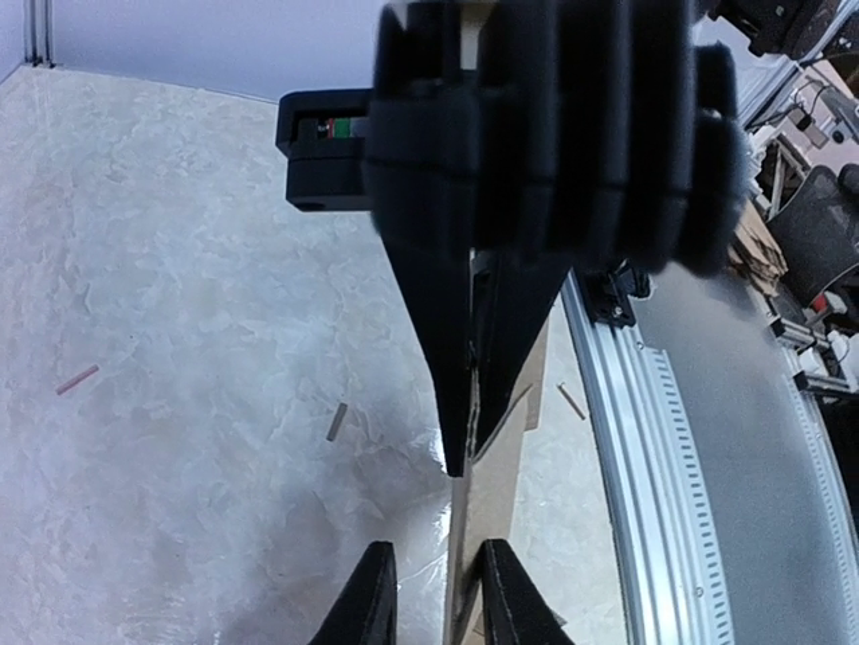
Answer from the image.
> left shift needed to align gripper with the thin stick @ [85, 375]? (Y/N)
Y.
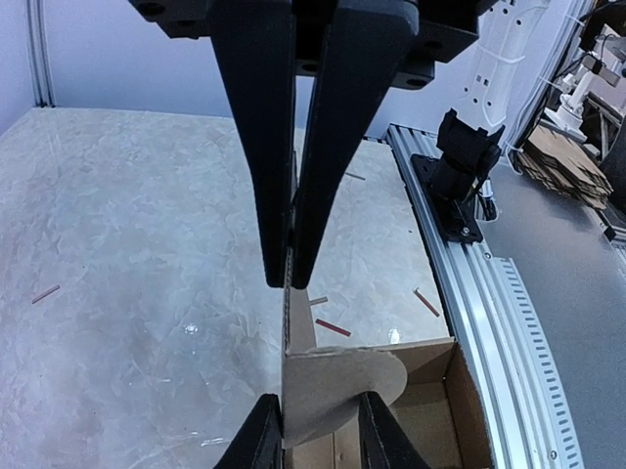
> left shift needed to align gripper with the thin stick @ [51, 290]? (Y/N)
Y.
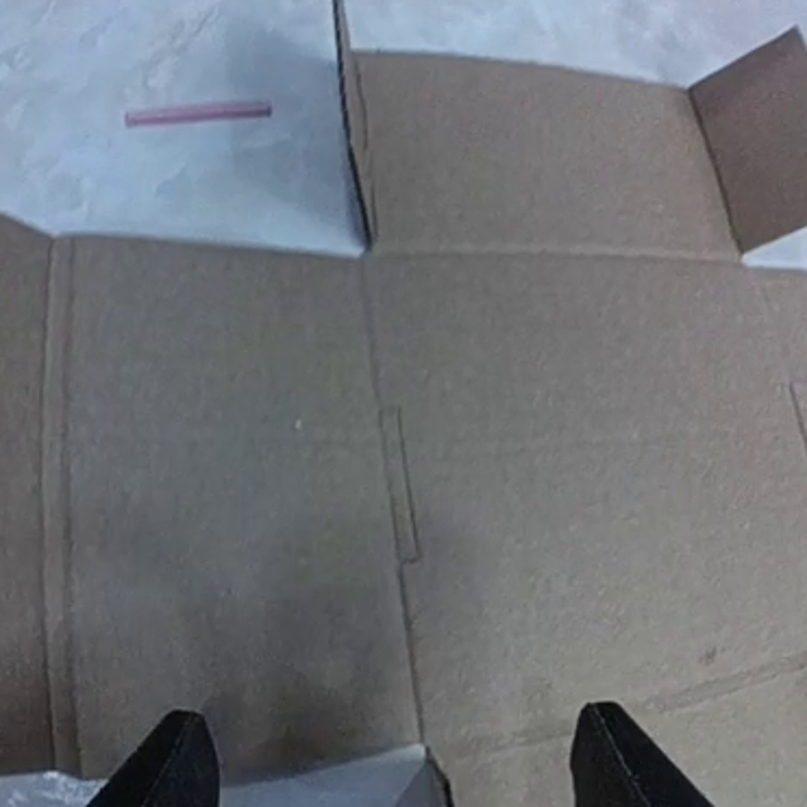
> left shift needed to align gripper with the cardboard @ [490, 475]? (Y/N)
N.
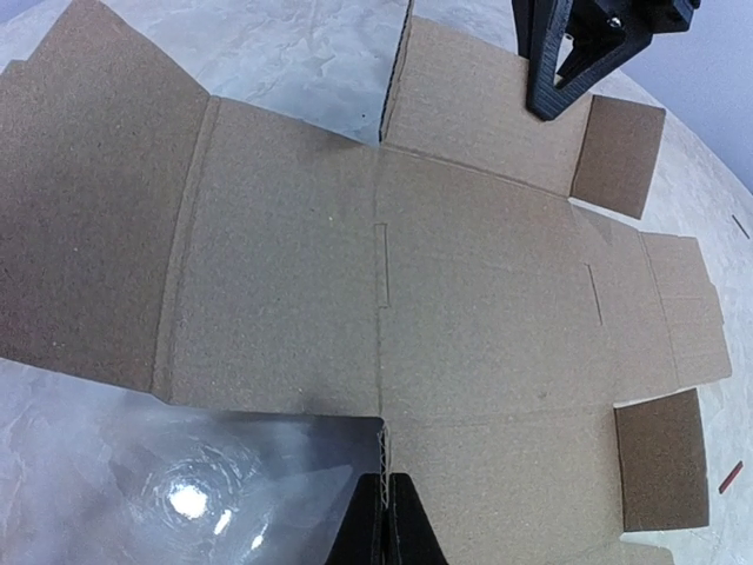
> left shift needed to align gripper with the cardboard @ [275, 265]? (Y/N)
Y.
